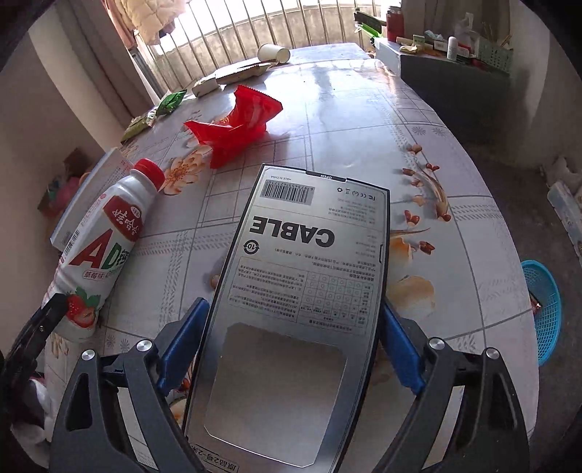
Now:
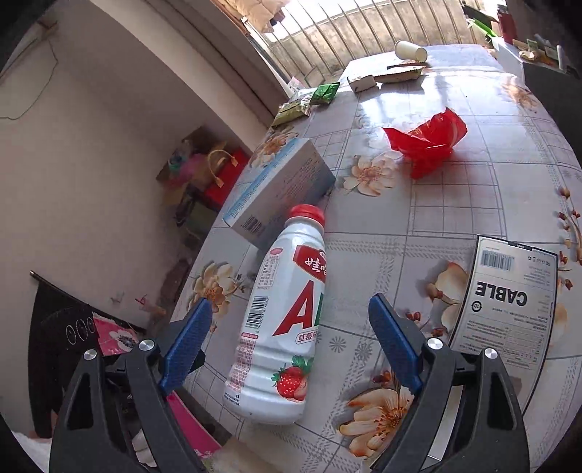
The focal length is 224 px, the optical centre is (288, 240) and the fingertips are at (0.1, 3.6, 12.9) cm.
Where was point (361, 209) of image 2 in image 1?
[160, 210]
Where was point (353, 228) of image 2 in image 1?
[149, 231]
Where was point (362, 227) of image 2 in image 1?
[157, 228]
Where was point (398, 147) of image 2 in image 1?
[203, 140]
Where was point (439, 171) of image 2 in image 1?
[243, 156]
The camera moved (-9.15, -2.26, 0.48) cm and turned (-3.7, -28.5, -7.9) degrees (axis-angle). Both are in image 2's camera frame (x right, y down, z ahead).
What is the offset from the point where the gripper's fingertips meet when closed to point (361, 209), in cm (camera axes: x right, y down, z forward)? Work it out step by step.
In image 1: (160, 210)
Lens distortion: too large to triangulate
Depth by eye ≈ 23.5 cm
Right of the camera ≈ 7.9 cm
Down from the camera ≈ -3.3 cm
Offset = (right, down, depth) - fingertips = (7.9, -3.3, 23.5) - (0.1, 3.6, 12.9) = (7.8, -6.9, 10.6) cm
Between the fingers? no
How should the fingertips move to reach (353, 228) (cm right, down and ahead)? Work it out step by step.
In image 1: (149, 231)
Lens distortion: too large to triangulate
Depth by eye ≈ 22.8 cm
Right of the camera = (x - centre x) * depth / focal length = (353 - 288) * 22.8 / 224 = 6.6 cm
Down from the camera = (y - centre y) * depth / focal length = (228 - 240) * 22.8 / 224 = -1.2 cm
Offset = (right, down, depth) - fingertips = (6.6, -1.2, 22.8) - (0.1, 3.6, 12.9) = (6.5, -4.8, 9.9) cm
Between the fingers? no
